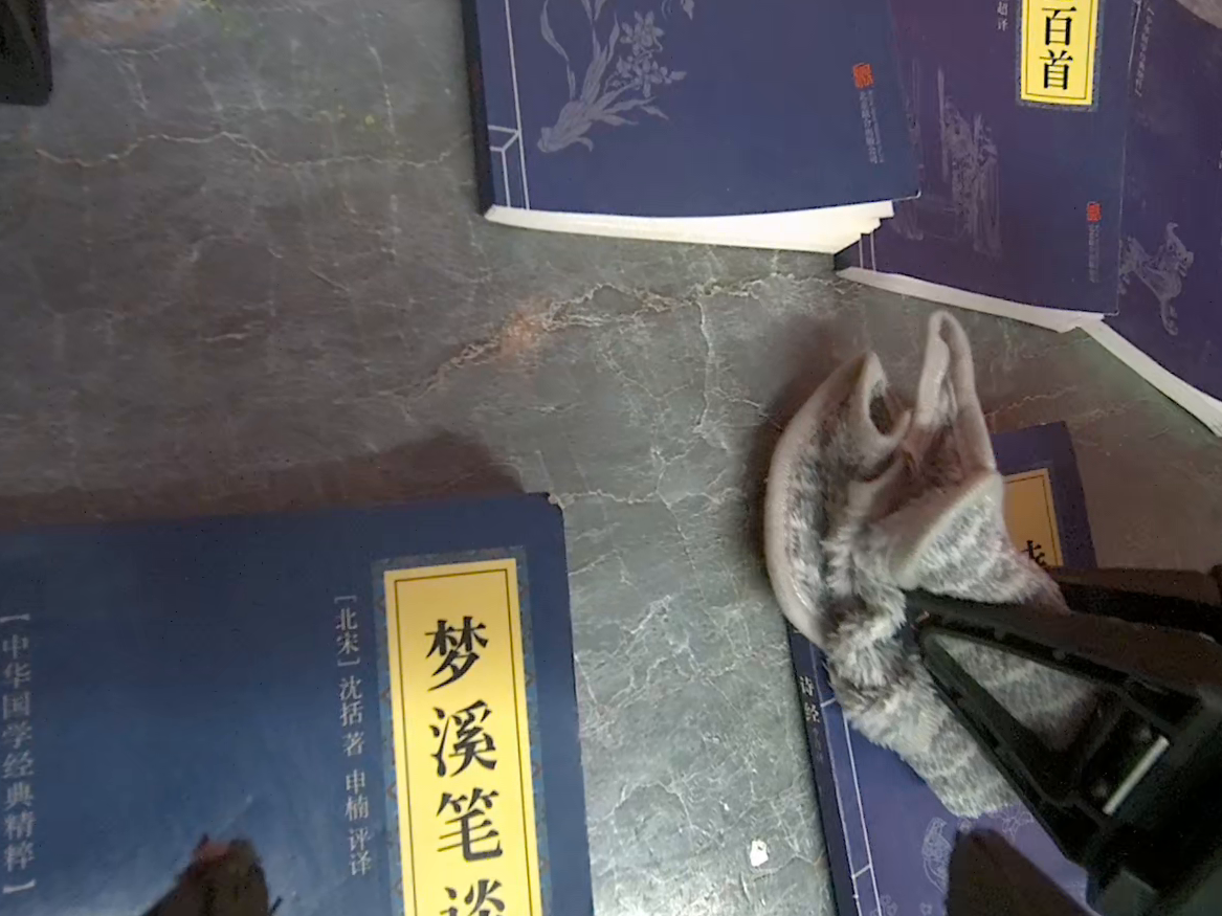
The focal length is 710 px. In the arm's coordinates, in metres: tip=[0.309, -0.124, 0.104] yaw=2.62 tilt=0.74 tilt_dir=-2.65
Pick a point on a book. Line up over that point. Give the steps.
Book: pixel (292, 682)
Where the gripper would land: (467, 751)
Gap right in the image ≈ -0.037 m
Gap up in the image ≈ 0.016 m
Image right, in the arm's axes = (cos(yaw), sin(yaw)) = (cos(2.62), sin(2.62)) = (-0.867, 0.498)
Image up, in the arm's axes = (-sin(yaw), cos(yaw)) = (-0.498, -0.867)
Move = gap right × image right + gap up × image up = -0.037 × (-0.867, 0.498) + 0.016 × (-0.498, -0.867) = (0.024, -0.032) m
New position = tip + move = (0.309, -0.124) + (0.024, -0.032) = (0.333, -0.156) m
Distance to move = √(0.024² + (-0.032)²) = 0.040 m
Lined up before the move (within 0.02 m)? 0.040 ≥ 0.02, so no
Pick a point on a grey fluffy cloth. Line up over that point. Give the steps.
Grey fluffy cloth: pixel (885, 477)
Where the gripper would land: (467, 751)
Gap right in the image ≈ 0.120 m
Gap up in the image ≈ 0.064 m
Image right, in the arm's axes = (cos(yaw), sin(yaw)) = (cos(2.62), sin(2.62)) = (-0.867, 0.498)
Image up, in the arm's axes = (-sin(yaw), cos(yaw)) = (-0.498, -0.867)
Move = gap right × image right + gap up × image up = 0.120 × (-0.867, 0.498) + 0.064 × (-0.498, -0.867) = (-0.136, 0.004) m
New position = tip + move = (0.309, -0.124) + (-0.136, 0.004) = (0.173, -0.120) m
Distance to move = √((-0.136)² + 0.004²) = 0.136 m
Lined up before the move (within 0.02 m)? 0.136 ≥ 0.02, so no
